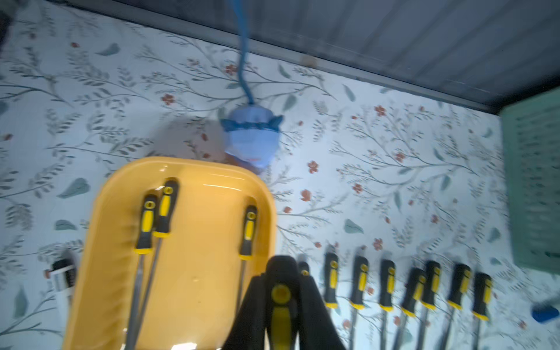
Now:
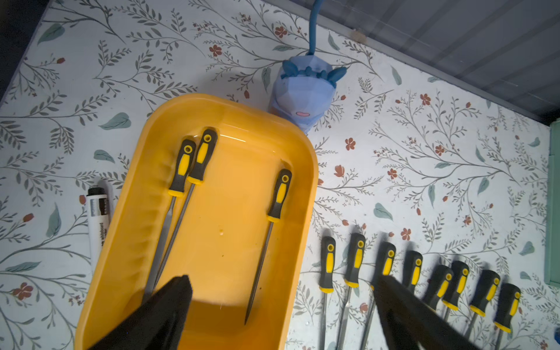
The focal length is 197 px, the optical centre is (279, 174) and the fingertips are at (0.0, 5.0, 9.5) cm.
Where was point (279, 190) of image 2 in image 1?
[247, 228]
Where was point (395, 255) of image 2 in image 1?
[369, 268]
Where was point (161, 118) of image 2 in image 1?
[115, 183]
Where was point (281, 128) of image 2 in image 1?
[236, 173]
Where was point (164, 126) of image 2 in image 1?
[120, 189]
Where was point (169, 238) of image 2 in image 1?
[143, 296]
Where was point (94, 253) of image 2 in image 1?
[64, 327]
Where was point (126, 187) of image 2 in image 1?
[86, 257]
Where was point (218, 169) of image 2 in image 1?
[184, 217]
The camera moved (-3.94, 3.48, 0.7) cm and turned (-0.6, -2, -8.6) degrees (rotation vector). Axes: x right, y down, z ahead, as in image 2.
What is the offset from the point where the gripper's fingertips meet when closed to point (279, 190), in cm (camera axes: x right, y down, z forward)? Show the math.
Same point in image 1: (247, 228)
Lens distortion: small
Corrected for the turn = (247, 228) rotated by (0.6, 2, 8.6) degrees = (247, 221)
Disparity in x = 247 - 279 = -32 px
Pixels from centre = 247 - 279 = -32 px
Depth = (focal length * move right - pixels from centre * move ahead) / disparity = (197 * (-3.94) - (-32) * 0.7) / (-32) = (-776.18 - (-22.4)) / (-32) = -753.78 / (-32) = 23.6 cm
Right of the camera = (x - centre x) * depth / focal length = (279 - 279) * 23.6 / 197 = 0.0 cm
Down from the camera = (y - centre y) * depth / focal length = (190 - 174) * 23.6 / 197 = 1.9 cm
Offset = (right, down, depth) - fingertips = (0.0, 1.9, 23.6) - (0.0, 5.0, 9.5) = (0.0, -3.1, 14.1) cm
Would the fingertips close on that exact spot? no
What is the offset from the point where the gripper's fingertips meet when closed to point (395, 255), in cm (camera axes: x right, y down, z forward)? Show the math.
Same point in image 1: (369, 268)
Lens distortion: small
Corrected for the turn = (369, 268) rotated by (0.6, 2, 8.6) degrees = (362, 280)
Disparity in x = 362 - 395 = -33 px
Pixels from centre = 362 - 279 = 83 px
Depth = (focal length * move right - pixels from centre * move ahead) / disparity = (197 * (-3.94) - 83 * 0.7) / (-33) = (-776.18 - 58.1) / (-33) = -834.28 / (-33) = 25.3 cm
Right of the camera: about 14.9 cm
Down from the camera: about 9.8 cm
Offset = (right, down, depth) - fingertips = (14.9, 9.8, 25.3) - (0.0, 5.0, 9.5) = (14.9, 4.8, 15.8) cm
Would the fingertips close on that exact spot? no
